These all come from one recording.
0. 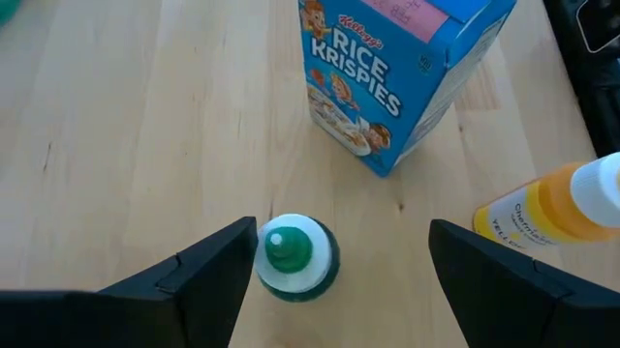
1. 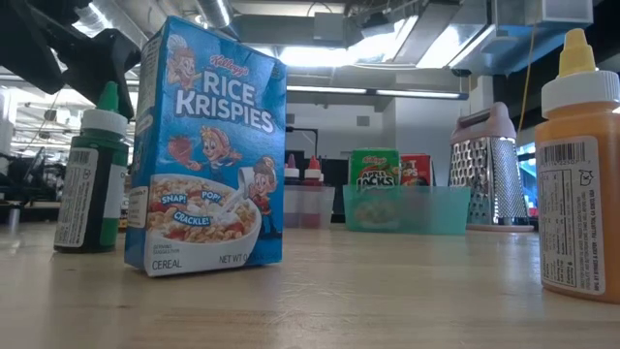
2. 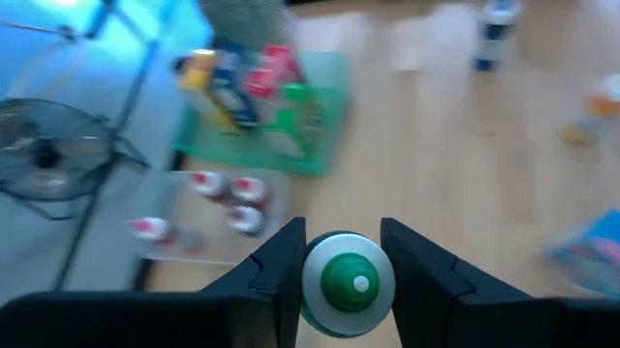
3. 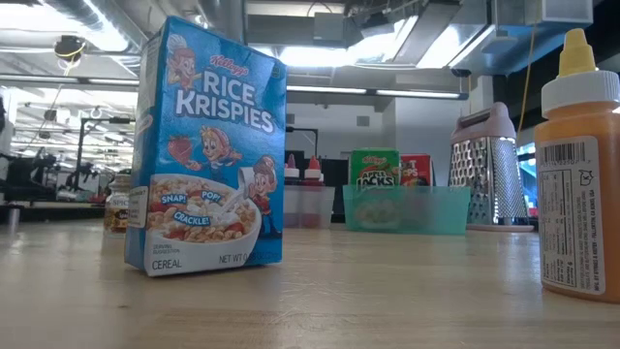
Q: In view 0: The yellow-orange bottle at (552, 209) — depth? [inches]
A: Around 5.4 in.
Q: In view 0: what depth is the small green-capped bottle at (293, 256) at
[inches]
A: The small green-capped bottle at (293, 256) sits about 3.9 in away.
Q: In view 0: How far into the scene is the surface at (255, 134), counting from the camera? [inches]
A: Depth: 9.0 in.
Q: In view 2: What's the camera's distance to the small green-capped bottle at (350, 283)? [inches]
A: It's roughly 3.1 in from the lens.
